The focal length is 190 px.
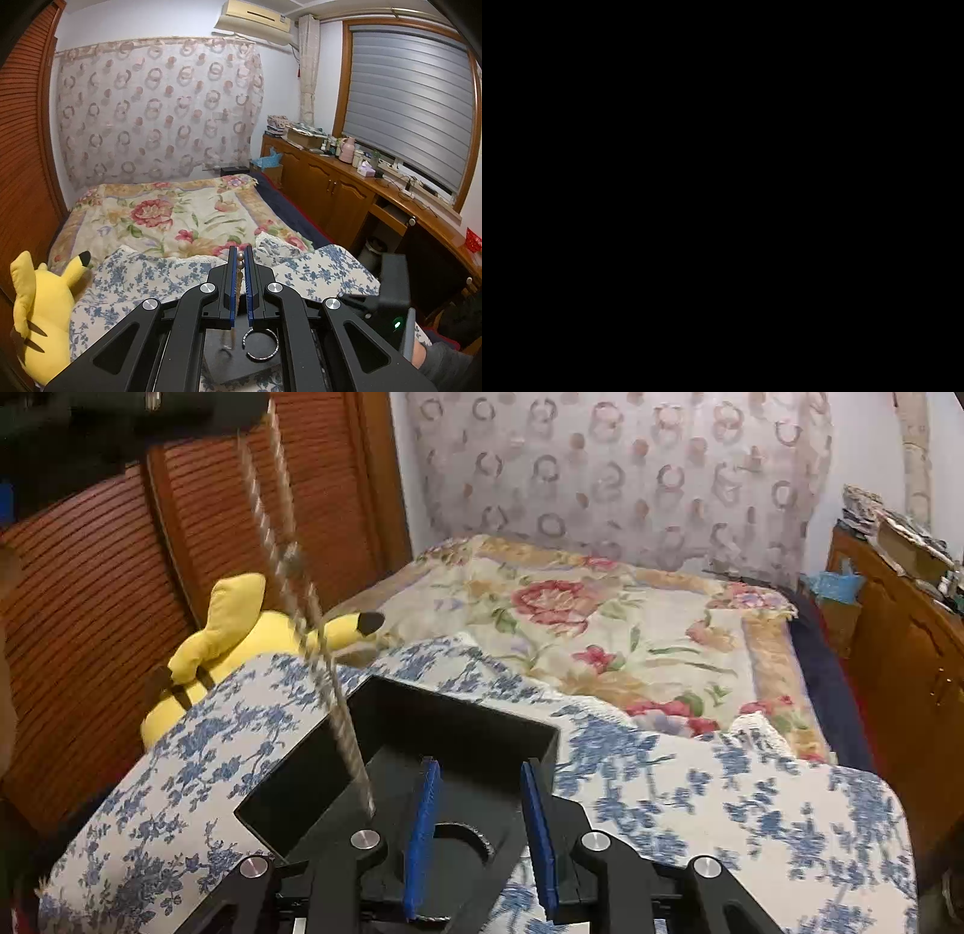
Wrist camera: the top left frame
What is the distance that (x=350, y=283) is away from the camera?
1.155ft

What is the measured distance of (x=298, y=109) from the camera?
6.887 ft

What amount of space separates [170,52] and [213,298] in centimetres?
205.6

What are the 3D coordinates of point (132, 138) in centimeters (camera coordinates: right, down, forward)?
(-108.3, -67.0, 155.0)

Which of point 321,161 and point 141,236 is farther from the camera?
point 321,161

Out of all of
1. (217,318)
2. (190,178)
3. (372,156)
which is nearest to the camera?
(217,318)

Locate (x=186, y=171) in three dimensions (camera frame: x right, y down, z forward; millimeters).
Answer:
(-615, -378, 2008)

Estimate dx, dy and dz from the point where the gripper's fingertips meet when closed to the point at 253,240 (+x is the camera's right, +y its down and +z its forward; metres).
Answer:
(0.060, 0.128, 0.737)

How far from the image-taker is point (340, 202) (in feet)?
4.424

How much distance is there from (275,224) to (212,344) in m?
0.814

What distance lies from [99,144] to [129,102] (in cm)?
51.8

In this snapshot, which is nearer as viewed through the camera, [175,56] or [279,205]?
[279,205]

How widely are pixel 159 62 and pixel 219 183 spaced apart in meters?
1.380

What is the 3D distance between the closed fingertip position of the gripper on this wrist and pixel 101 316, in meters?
0.358

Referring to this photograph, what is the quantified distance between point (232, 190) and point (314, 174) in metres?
0.789

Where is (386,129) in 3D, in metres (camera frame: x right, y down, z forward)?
(1.338, -0.700, 1.197)

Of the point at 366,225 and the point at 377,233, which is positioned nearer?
the point at 366,225

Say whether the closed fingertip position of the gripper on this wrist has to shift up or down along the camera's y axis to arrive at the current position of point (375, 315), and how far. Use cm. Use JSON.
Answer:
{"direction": "down", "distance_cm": 5.3}

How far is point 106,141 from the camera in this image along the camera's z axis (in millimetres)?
1422

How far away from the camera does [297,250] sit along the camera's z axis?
81.0cm

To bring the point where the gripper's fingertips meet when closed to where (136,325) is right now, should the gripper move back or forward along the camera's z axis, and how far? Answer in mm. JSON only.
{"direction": "back", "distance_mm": 84}

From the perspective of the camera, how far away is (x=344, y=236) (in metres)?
1.350

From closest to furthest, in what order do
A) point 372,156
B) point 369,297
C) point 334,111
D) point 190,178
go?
point 369,297 < point 372,156 < point 334,111 < point 190,178

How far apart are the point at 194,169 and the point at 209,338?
1.973 m

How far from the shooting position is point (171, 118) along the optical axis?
163.7 cm

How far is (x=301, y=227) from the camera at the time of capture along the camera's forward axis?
99.7cm

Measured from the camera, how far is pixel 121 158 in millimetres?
1583
